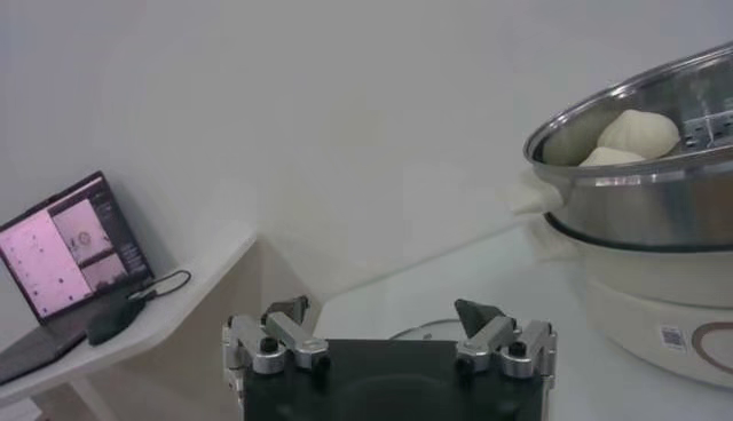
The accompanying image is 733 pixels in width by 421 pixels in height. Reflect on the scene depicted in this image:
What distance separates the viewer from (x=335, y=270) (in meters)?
0.811

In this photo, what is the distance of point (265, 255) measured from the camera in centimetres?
82.9

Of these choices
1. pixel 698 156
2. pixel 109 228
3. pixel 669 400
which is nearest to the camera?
pixel 698 156

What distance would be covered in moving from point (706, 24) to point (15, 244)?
142.6 cm

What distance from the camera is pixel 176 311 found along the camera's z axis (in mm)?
545

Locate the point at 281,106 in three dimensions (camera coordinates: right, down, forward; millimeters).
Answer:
(-165, -211, 727)

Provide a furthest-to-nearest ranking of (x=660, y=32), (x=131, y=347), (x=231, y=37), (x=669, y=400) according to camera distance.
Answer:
(x=231, y=37) → (x=660, y=32) → (x=131, y=347) → (x=669, y=400)

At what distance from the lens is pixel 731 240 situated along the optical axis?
0.813 ft

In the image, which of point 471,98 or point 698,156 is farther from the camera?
point 471,98

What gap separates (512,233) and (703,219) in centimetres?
46.0

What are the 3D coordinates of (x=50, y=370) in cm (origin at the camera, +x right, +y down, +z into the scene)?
(-47.9, 23.3, 56.8)

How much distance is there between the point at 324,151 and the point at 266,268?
0.973 ft

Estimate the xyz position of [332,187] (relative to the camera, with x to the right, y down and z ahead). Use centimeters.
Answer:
(-6.8, -5.9, 75.8)

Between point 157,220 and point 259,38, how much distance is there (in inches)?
18.06

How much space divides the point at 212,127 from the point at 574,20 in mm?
681

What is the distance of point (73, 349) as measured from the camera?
1.995 ft

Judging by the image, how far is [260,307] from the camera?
870mm

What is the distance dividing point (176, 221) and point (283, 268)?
10.28 inches

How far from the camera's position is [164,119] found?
77.3 cm

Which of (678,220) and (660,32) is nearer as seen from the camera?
(678,220)

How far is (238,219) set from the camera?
81.3 cm

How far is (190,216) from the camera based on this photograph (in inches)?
32.68

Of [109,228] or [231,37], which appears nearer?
[231,37]
